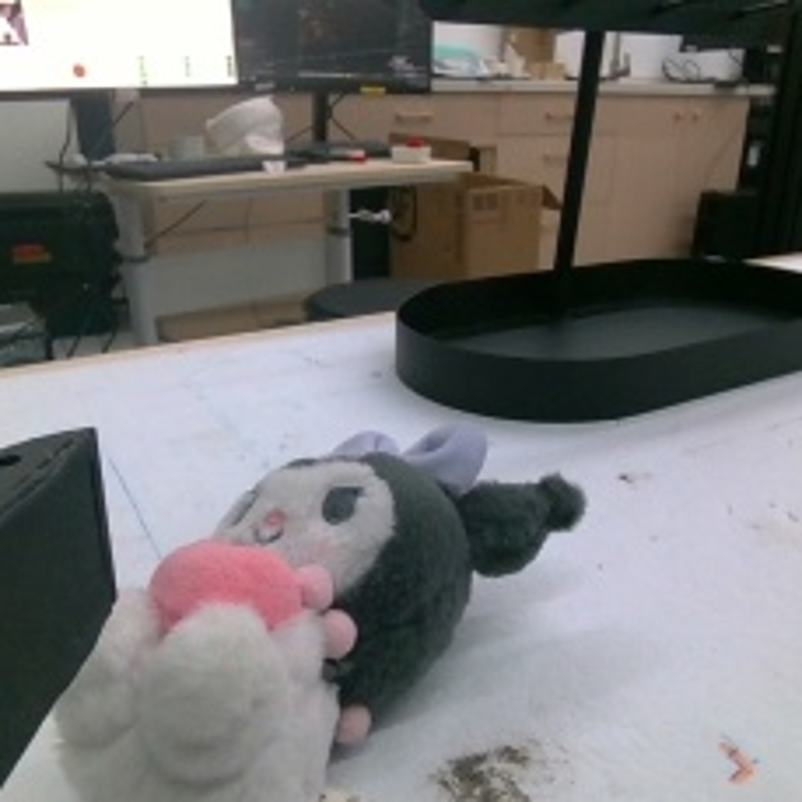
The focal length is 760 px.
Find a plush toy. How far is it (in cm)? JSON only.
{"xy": [383, 516], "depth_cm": 16.5}
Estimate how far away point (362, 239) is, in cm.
245.6
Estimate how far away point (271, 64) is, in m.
1.77
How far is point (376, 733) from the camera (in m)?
0.17
